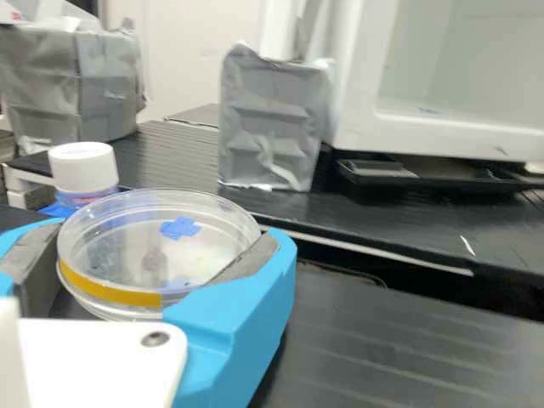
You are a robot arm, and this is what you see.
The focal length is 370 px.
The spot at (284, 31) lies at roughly 30.3 centimetres from the camera.
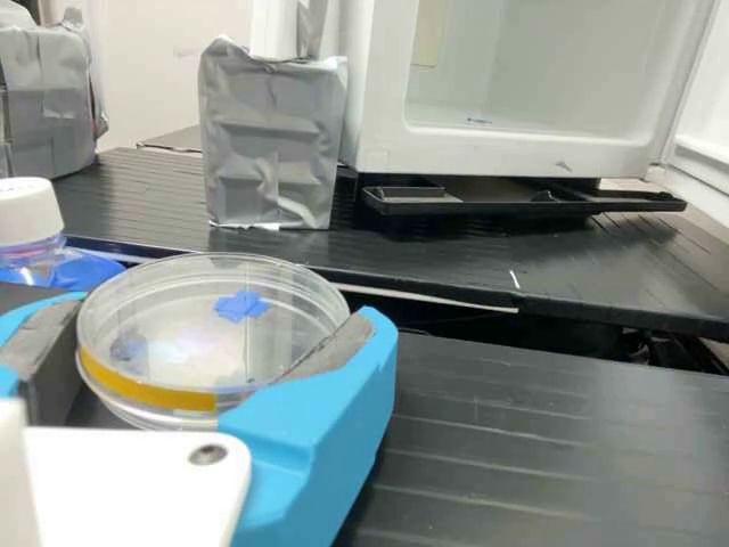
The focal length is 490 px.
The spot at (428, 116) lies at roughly 48.0 centimetres from the camera.
